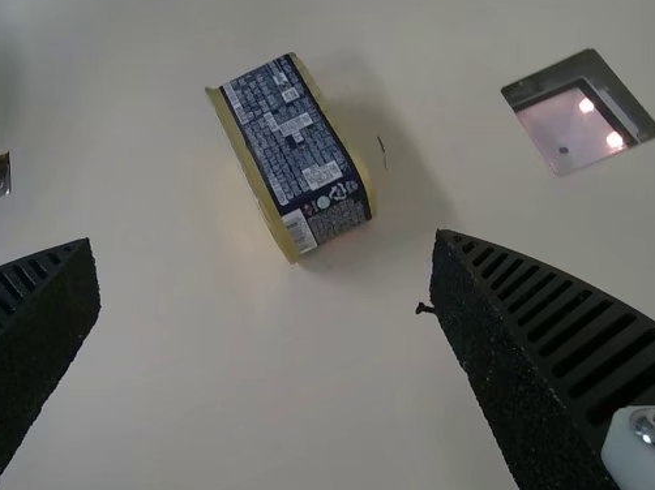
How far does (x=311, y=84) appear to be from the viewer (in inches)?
10.10

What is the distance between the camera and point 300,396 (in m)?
0.247

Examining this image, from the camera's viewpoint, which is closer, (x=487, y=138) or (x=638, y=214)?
(x=638, y=214)

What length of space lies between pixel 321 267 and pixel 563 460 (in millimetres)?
203

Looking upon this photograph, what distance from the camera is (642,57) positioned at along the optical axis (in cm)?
27.2

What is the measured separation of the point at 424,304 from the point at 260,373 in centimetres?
8.9

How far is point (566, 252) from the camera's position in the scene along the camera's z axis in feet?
0.797

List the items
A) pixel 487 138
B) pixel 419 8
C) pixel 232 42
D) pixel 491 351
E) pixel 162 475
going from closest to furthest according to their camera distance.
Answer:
pixel 491 351
pixel 162 475
pixel 487 138
pixel 419 8
pixel 232 42

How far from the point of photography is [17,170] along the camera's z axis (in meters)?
0.366

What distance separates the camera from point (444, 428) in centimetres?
22.6

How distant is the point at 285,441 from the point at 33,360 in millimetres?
171

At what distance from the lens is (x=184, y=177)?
12.59 inches

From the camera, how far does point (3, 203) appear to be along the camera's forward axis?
355 millimetres

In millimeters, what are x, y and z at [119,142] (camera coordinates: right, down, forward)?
(-144, -71, 347)

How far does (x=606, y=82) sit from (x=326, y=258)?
0.562 feet

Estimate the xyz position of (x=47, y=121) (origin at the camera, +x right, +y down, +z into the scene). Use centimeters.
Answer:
(-21.3, -9.4, 37.8)

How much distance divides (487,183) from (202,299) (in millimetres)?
164

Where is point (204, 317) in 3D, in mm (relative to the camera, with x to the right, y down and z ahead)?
(-68, 40, 278)

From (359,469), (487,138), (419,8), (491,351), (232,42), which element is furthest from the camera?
(232,42)

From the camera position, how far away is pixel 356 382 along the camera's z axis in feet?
0.798

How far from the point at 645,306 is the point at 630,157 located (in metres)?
0.075

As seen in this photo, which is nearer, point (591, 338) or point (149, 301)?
point (591, 338)
